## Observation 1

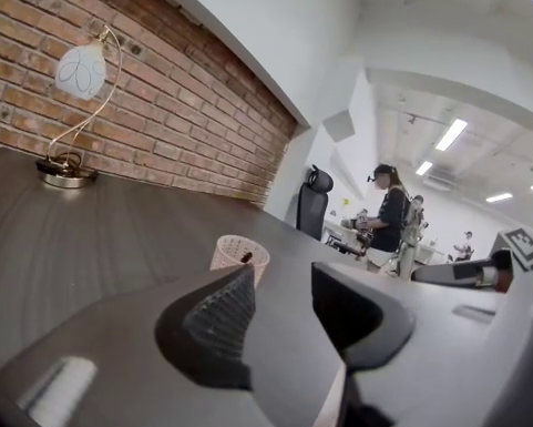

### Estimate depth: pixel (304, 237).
31.2 inches

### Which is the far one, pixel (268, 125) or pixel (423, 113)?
pixel (423, 113)

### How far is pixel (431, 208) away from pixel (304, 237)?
233.4 inches

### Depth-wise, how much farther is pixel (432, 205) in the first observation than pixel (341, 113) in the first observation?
115.6 inches

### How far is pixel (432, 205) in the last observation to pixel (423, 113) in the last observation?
143.2 inches

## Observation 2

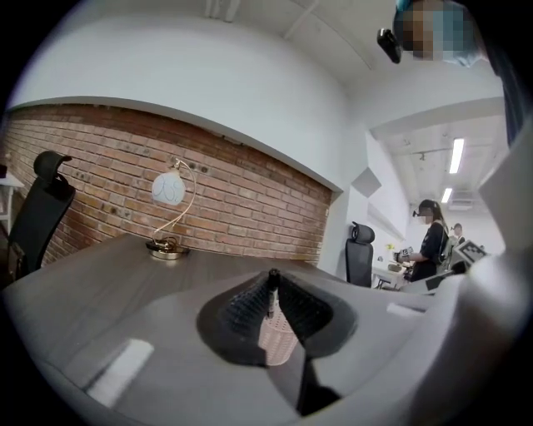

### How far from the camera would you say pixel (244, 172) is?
29.1 inches

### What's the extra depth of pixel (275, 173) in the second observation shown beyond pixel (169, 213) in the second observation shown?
11.0 inches

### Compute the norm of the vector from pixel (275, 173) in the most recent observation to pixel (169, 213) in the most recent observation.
27.0 inches

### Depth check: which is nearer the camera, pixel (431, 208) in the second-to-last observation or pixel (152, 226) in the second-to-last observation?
pixel (152, 226) in the second-to-last observation

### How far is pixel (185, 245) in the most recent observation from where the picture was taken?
23.3 inches

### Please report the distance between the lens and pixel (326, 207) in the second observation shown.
42.4 inches

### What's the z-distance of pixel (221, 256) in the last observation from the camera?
25.0 inches

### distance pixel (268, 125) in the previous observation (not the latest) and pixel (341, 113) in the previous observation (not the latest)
20.8 inches

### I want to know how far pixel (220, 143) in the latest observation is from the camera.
26.1 inches

